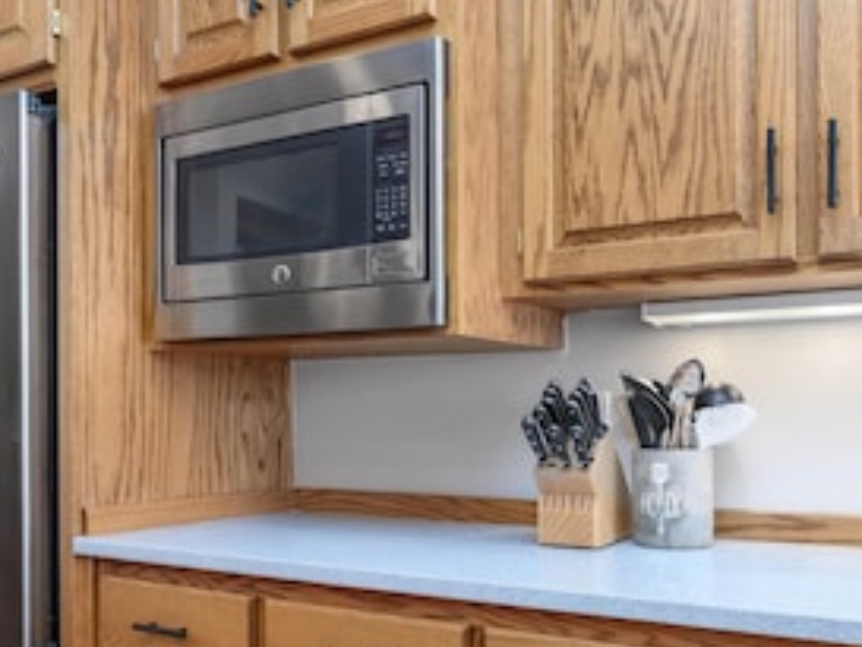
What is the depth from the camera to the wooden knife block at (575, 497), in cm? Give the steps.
Opposite edges: (599, 445), (598, 549)
Actual size parallel to the image plane: about 17.8 cm
Size in the image = sqrt((599 - 598)^2 + (549 - 445)^2) = 104 px
Focal length: about 1020 px
Distance = focal length * actual size / size in the image = 1020 * 17.8 / 104 = 174.6 cm
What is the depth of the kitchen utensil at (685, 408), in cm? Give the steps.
Opposite edges: (693, 356), (676, 448)
Actual size parallel to the image plane: about 15.6 cm
Size in the image = sqrt((693 - 676)^2 + (448 - 356)^2) = 94 px
Distance = focal length * actual size / size in the image = 1020 * 15.6 / 94 = 169.3 cm
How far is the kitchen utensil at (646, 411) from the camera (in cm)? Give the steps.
Opposite edges: (642, 377), (655, 449)
Actual size parallel to the image plane: about 12.2 cm
Size in the image = sqrt((655 - 642)^2 + (449 - 377)^2) = 73 px
Distance = focal length * actual size / size in the image = 1020 * 12.2 / 73 = 170.5 cm
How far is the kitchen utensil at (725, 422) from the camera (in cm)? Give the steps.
Opposite edges: (694, 431), (757, 417)
Actual size parallel to the image plane: about 10.8 cm
Size in the image = sqrt((757 - 694)^2 + (431 - 417)^2) = 65 px
Distance = focal length * actual size / size in the image = 1020 * 10.8 / 65 = 169.5 cm
